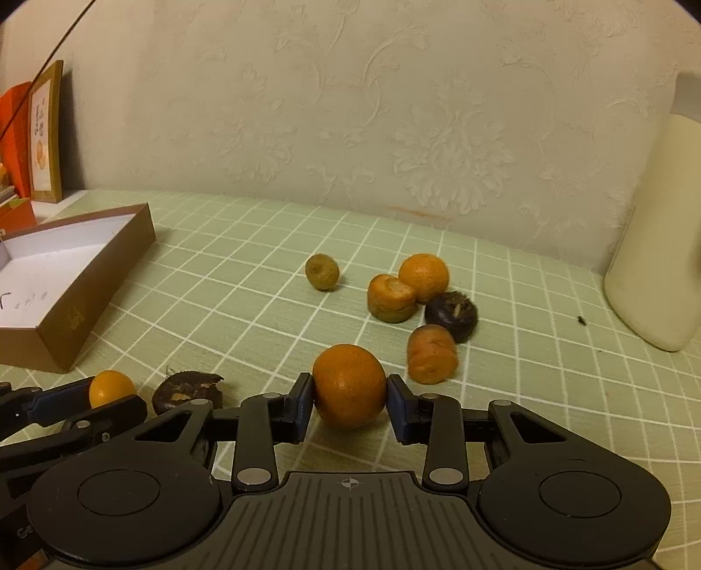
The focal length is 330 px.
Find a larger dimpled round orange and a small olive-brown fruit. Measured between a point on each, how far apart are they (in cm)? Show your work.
Larger dimpled round orange: pixel (349, 385), depth ≈ 12.9 cm
Small olive-brown fruit: pixel (322, 272), depth ≈ 25.1 cm
Difference in the image plane ≈ 6.0 cm
Depth difference = 25.1 − 12.9 = 12.2 cm
Straight-line distance = √(difference in the image plane² + depth difference²) = √(6.0² + 12.2²) = 13.6 cm
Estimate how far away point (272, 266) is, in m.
0.29
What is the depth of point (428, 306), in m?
0.23
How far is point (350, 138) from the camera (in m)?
0.36
